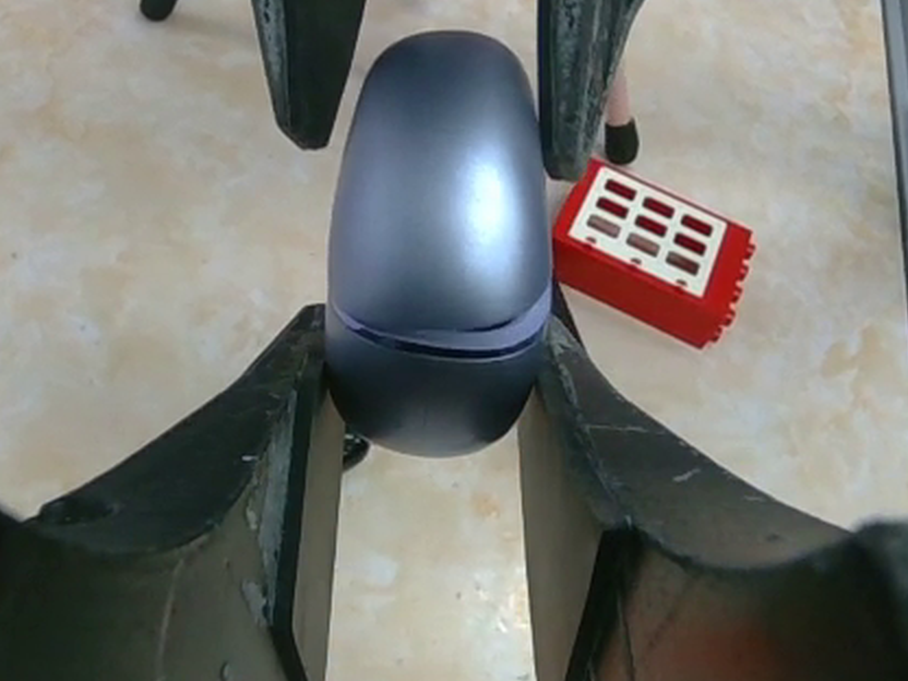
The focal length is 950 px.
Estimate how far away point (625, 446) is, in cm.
9.1
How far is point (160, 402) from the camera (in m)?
0.42
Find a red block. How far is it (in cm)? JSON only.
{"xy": [653, 254], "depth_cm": 48.1}
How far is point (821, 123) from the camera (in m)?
0.61
